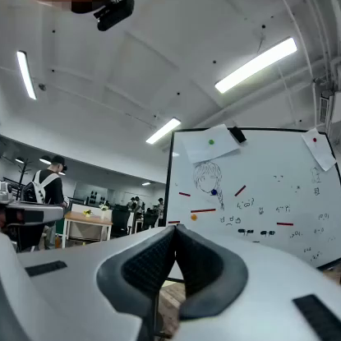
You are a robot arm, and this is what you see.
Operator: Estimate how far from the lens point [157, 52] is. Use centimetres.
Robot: 169.7 centimetres.
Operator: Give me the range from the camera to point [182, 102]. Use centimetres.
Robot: 280.1 centimetres.
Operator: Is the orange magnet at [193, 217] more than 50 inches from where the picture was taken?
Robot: No.
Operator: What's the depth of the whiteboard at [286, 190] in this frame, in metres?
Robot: 0.515 metres.
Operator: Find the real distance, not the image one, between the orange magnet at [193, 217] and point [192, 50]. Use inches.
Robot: 100.2 inches.
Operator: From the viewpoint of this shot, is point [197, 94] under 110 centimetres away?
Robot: No.
